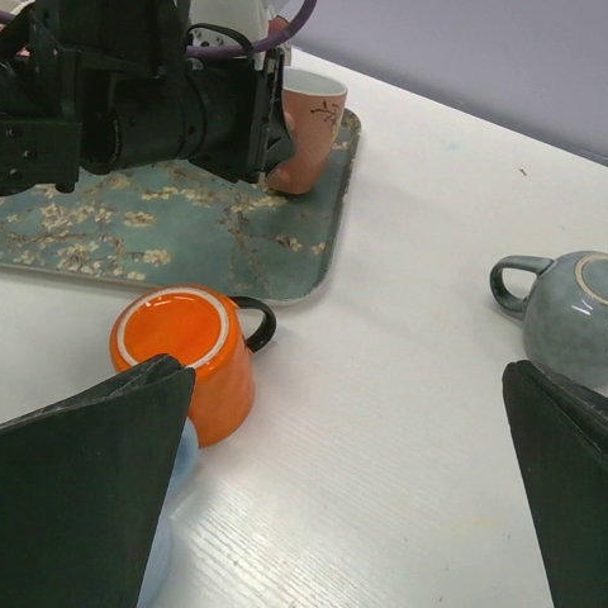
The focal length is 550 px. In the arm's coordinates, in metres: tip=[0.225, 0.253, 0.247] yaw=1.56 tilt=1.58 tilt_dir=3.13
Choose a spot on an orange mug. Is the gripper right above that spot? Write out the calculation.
Orange mug: at (179, 323)
Where the gripper would land: (332, 586)
Gap right in the picture: about -0.104 m
Gap up in the picture: about 0.134 m
Picture right, in the arm's axes = (cos(yaw), sin(yaw)) = (cos(1.56), sin(1.56)) = (0.011, 1.000)
Picture up, in the arm's axes = (-sin(yaw), cos(yaw)) = (-1.000, 0.011)
Move = gap right * picture right + gap up * picture up = -0.104 * (0.011, 1.000) + 0.134 * (-1.000, 0.011) = (-0.135, -0.103) m
Goal = tip + move = (0.225, 0.253) + (-0.135, -0.103) = (0.090, 0.150) m
Length of the move = sqrt((-0.135)^2 + (-0.103)^2) = 0.170 m
Lined up (within 0.02 m)? 0.170 >= 0.02, so no
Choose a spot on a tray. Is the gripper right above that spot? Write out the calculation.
Tray: at (156, 227)
Where the gripper would land: (332, 586)
Gap right in the picture: about -0.174 m
Gap up in the picture: about 0.301 m
Picture right, in the arm's axes = (cos(yaw), sin(yaw)) = (cos(1.56), sin(1.56)) = (0.011, 1.000)
Picture up, in the arm's axes = (-sin(yaw), cos(yaw)) = (-1.000, 0.011)
Move = gap right * picture right + gap up * picture up = -0.174 * (0.011, 1.000) + 0.301 * (-1.000, 0.011) = (-0.303, -0.171) m
Goal = tip + move = (0.225, 0.253) + (-0.303, -0.171) = (-0.078, 0.082) m
Length of the move = sqrt((-0.303)^2 + (-0.171)^2) = 0.348 m
Lined up (within 0.02 m)? 0.348 >= 0.02, so no
